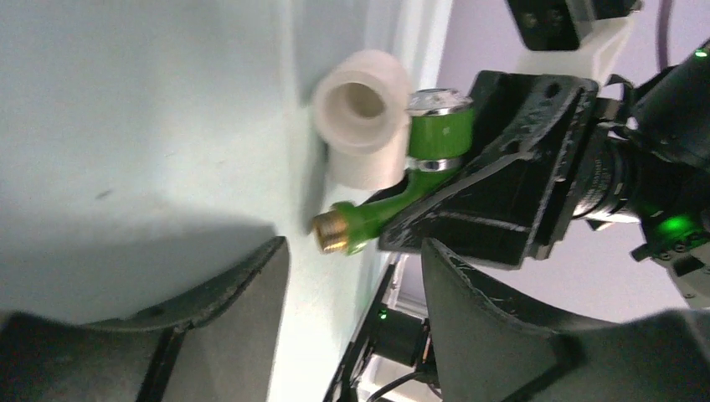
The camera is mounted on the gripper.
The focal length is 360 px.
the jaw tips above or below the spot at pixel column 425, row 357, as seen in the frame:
above
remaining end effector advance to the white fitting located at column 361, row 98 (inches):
1.9
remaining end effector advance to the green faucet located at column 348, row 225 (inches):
0.7
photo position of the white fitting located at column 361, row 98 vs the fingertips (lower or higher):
higher
